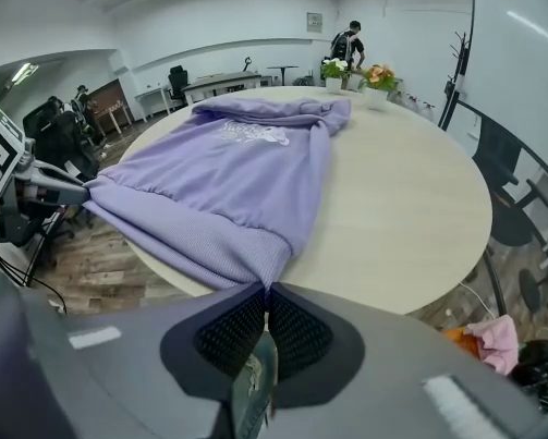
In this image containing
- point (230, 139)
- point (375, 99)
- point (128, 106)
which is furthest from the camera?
point (128, 106)

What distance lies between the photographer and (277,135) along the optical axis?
280 millimetres

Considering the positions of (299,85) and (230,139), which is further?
(299,85)

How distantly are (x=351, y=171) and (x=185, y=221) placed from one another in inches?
8.70

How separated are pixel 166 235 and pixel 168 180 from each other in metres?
0.089

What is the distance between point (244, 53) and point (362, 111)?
468.9 cm

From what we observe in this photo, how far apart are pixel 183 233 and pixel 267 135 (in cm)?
23.2

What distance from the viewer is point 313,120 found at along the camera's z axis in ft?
0.949

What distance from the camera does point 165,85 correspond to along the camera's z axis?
9.524 feet

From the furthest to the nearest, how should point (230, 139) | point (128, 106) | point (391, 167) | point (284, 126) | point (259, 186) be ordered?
point (128, 106)
point (284, 126)
point (230, 139)
point (391, 167)
point (259, 186)

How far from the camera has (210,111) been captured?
0.359 metres

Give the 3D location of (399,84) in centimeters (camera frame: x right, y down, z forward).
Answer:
(239.0, -246.0, 205.0)

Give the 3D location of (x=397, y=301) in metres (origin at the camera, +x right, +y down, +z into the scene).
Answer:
(0.101, 0.070, 0.113)

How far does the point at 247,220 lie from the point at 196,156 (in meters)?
0.152

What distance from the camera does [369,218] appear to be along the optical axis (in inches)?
6.61

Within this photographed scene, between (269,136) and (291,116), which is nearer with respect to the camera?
(269,136)

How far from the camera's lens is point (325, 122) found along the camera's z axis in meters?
0.283

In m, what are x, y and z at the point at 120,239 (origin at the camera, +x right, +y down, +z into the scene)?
(-1.217, 0.186, 1.028)

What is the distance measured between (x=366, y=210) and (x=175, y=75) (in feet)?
16.797

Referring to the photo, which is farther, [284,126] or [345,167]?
[284,126]

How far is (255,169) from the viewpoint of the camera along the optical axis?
0.614ft

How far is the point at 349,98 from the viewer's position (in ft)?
1.702

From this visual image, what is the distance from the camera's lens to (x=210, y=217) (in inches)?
5.80
